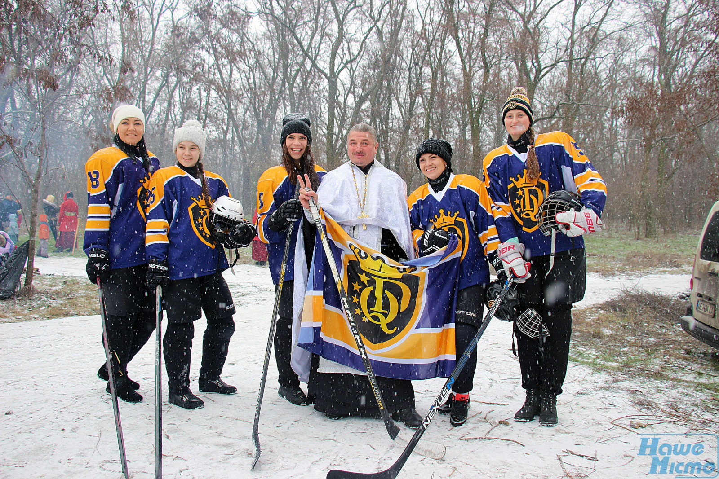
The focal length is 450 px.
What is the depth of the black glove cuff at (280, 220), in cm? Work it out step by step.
Endpoints: (268, 228), (285, 214)
Actual size ≈ 15.3 cm
Size in the image = √((285 - 268)² + (228 - 214)²) = 22 px
Depth = focal length × actual size / size in the image = 450 × 15.3 / 22 = 313.0 cm
